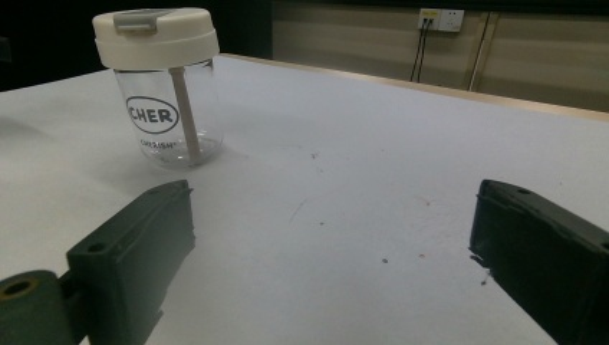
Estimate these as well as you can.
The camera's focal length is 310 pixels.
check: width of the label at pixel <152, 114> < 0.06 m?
yes
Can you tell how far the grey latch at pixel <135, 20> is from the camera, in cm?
19 cm
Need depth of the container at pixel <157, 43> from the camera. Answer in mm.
200 mm
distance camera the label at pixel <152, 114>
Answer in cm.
23 cm
